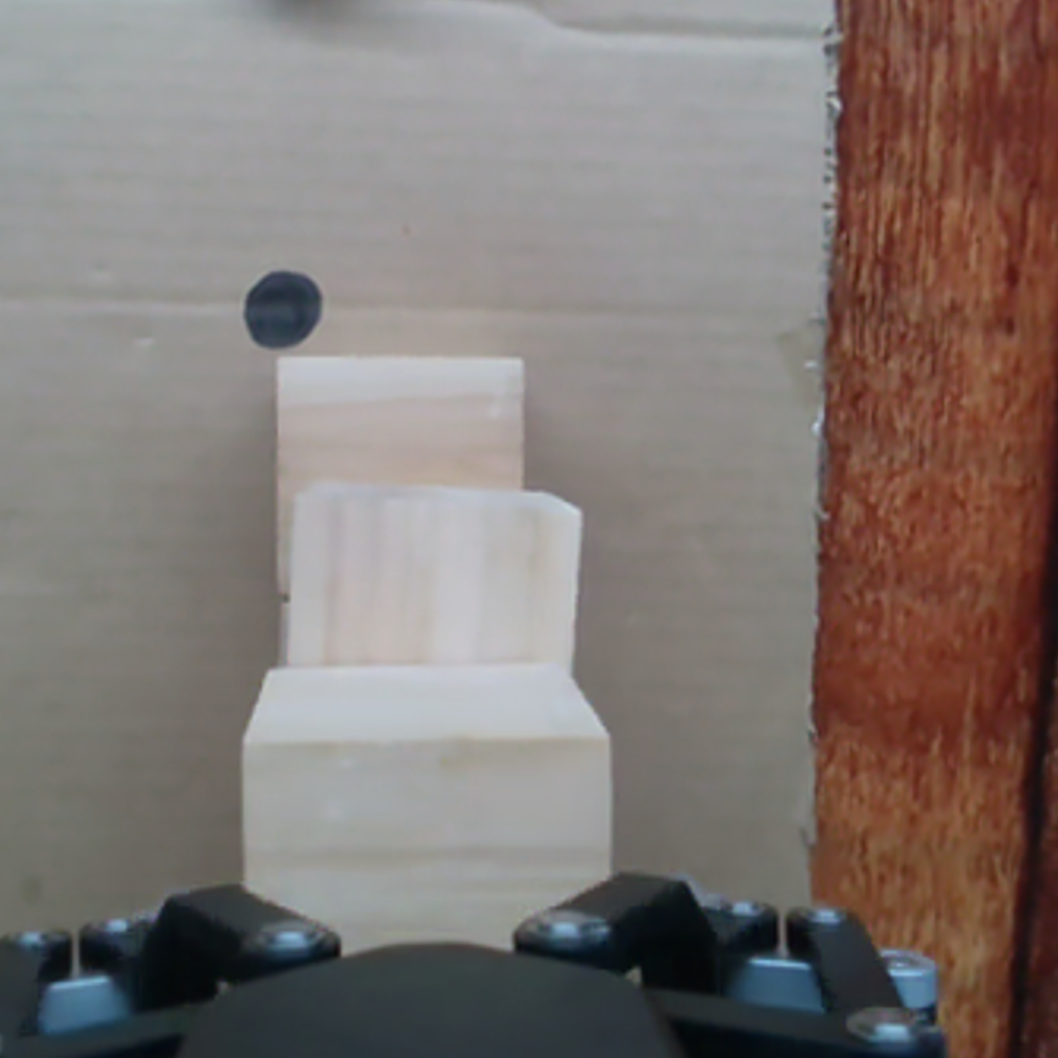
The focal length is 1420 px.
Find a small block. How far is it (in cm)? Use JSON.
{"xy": [412, 421], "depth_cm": 34.6}
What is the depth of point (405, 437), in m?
0.35
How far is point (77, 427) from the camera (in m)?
0.40
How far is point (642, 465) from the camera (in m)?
0.41
